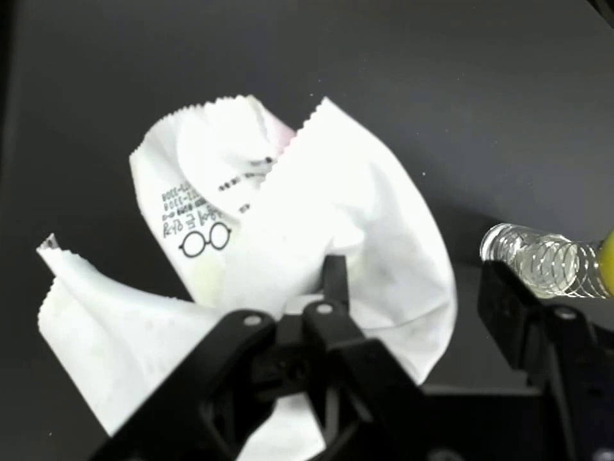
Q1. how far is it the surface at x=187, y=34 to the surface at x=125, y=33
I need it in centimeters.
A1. ~4.3 centimeters

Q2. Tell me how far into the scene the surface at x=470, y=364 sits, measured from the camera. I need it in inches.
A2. ~18.6 inches

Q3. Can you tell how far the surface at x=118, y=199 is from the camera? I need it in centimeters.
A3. ~37.2 centimeters

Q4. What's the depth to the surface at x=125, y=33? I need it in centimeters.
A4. ~34.9 centimeters

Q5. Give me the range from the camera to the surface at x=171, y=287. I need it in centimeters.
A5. ~39.5 centimeters

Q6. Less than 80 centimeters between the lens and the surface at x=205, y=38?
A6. yes

